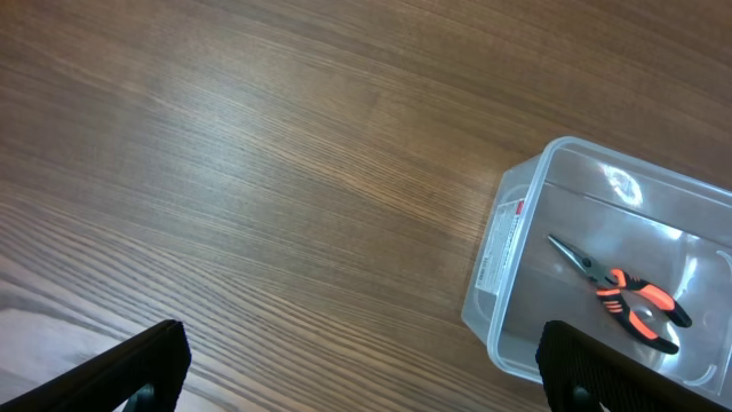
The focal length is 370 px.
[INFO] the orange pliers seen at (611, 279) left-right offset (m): 0.24 right
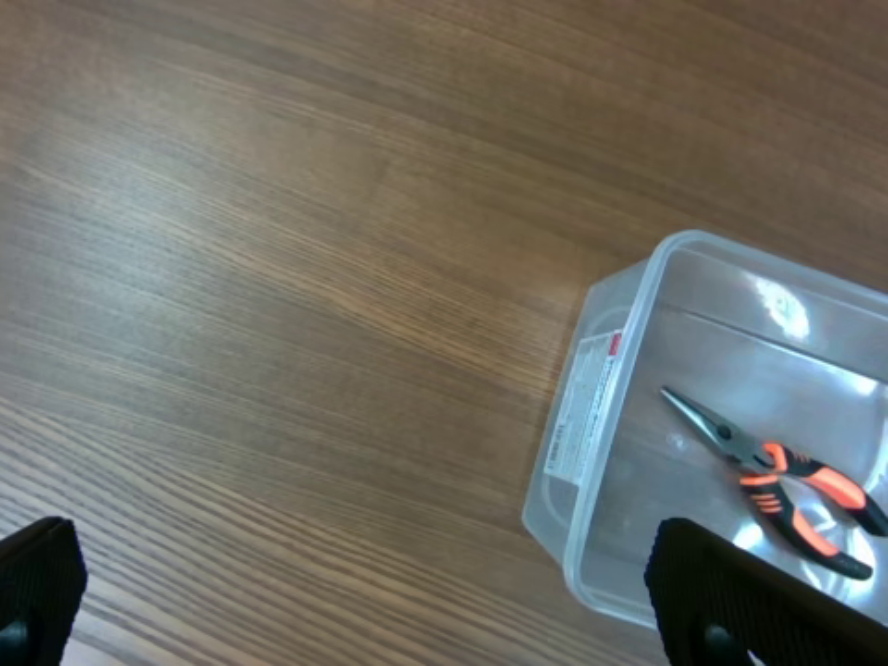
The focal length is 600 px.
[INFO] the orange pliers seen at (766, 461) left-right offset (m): 0.25 right
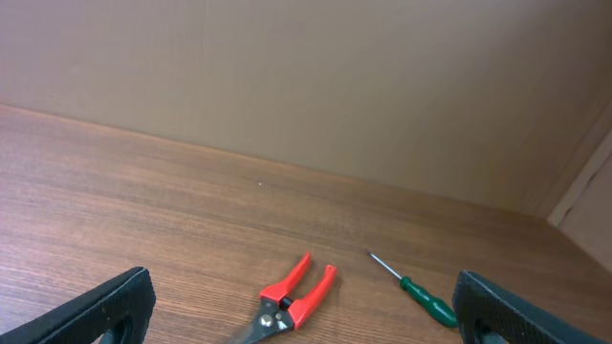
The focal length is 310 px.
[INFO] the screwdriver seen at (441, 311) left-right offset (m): 0.15 right
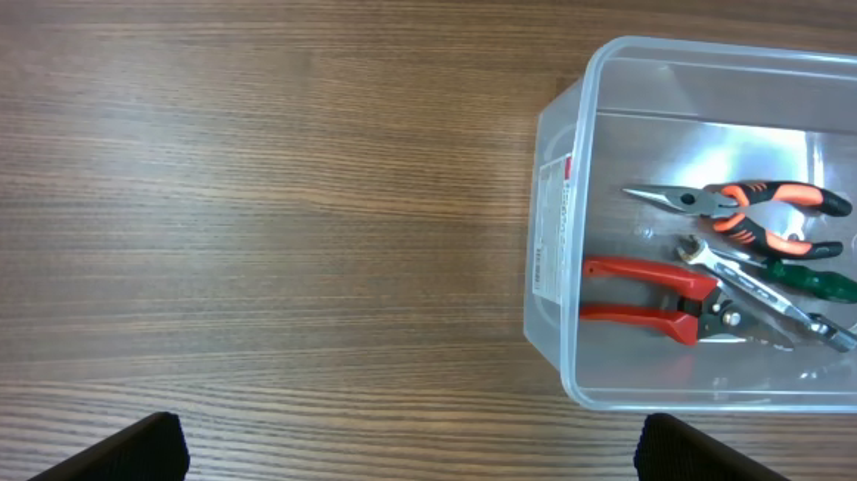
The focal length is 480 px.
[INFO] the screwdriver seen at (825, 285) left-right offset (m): 0.30 right
